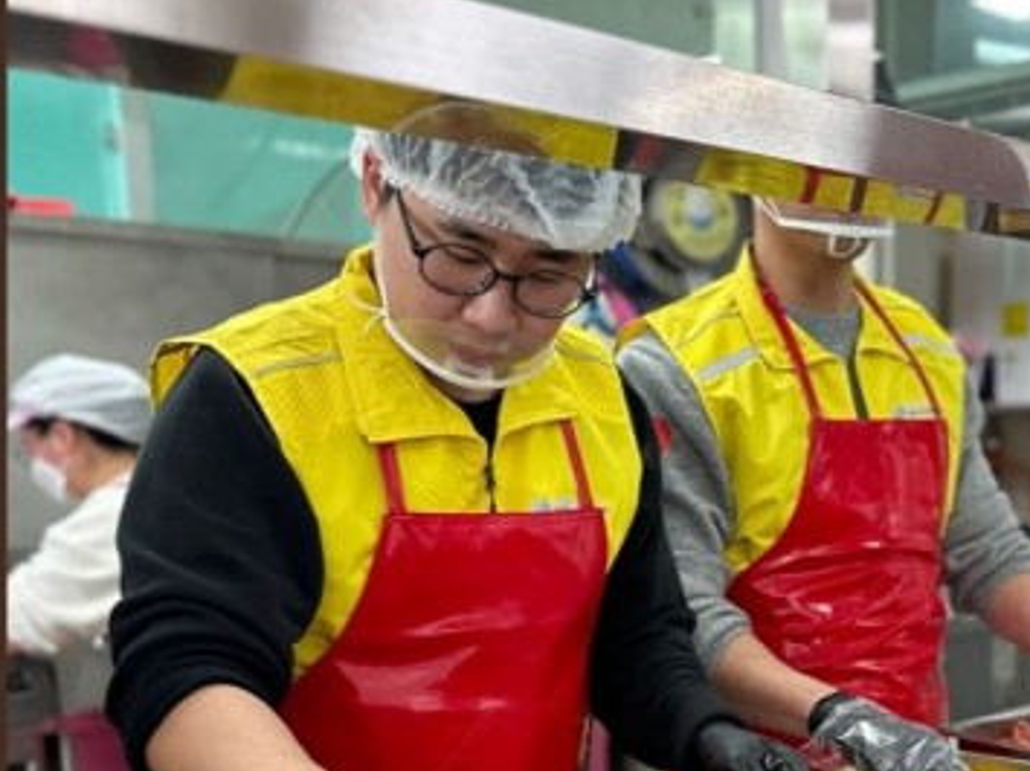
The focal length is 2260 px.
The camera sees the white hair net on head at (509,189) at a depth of 1.90 m.
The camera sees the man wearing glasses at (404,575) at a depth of 2.04 m.
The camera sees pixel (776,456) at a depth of 2.62 m.
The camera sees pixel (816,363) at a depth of 2.68 m.
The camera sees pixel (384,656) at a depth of 2.08 m.
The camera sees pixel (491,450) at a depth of 2.10 m.
